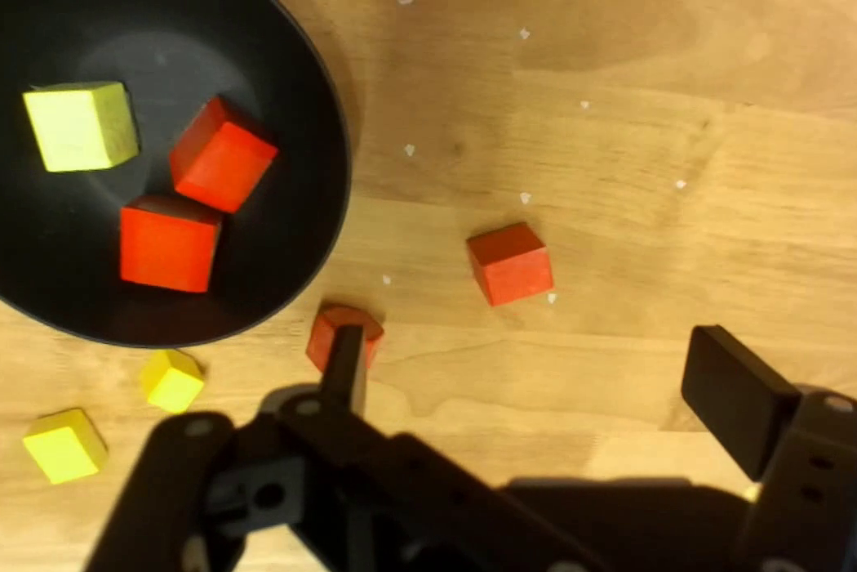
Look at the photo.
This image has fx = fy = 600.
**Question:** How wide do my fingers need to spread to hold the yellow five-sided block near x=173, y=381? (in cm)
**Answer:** 3.3 centimeters

